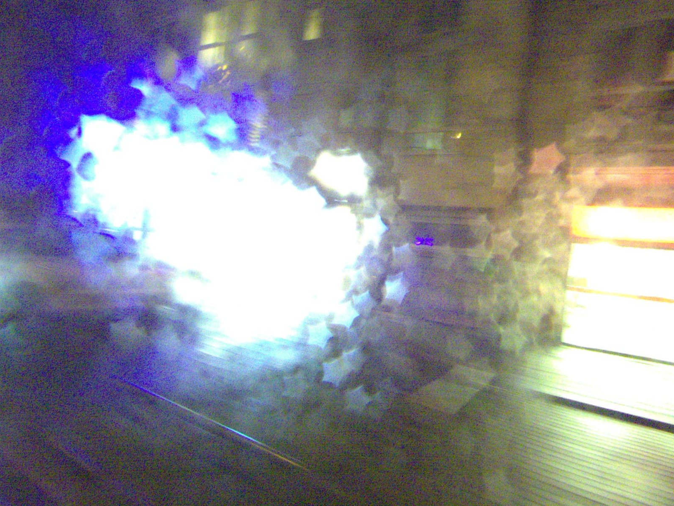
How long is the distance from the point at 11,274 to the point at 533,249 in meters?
9.38

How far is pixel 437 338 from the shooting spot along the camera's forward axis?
604 centimetres

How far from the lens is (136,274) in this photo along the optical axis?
22.7 ft

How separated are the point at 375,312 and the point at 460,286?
2.45 metres

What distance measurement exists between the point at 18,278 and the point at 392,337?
529 centimetres

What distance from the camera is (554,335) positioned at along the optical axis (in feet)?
29.0

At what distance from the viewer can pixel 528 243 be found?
9.26m

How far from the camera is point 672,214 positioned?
26.1 ft

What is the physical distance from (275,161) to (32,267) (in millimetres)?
8609

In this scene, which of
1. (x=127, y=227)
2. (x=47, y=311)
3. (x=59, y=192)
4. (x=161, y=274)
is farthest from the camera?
(x=59, y=192)

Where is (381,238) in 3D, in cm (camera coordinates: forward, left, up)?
(391, -42, 13)

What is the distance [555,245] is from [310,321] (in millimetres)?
5540

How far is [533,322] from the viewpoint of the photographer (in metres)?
9.07

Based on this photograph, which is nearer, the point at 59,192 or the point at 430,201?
the point at 430,201

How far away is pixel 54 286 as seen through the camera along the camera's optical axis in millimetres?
5847

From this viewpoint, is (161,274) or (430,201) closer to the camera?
(161,274)

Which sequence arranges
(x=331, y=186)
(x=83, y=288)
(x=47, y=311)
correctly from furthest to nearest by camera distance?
(x=331, y=186), (x=83, y=288), (x=47, y=311)

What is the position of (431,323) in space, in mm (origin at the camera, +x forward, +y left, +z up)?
(6151, -1417, -1011)

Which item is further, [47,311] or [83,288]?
[83,288]

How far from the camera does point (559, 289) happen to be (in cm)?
884

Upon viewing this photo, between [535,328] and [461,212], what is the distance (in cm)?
295

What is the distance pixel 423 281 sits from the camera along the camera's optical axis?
20.6ft

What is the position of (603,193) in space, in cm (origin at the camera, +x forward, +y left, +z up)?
(856, -553, 119)
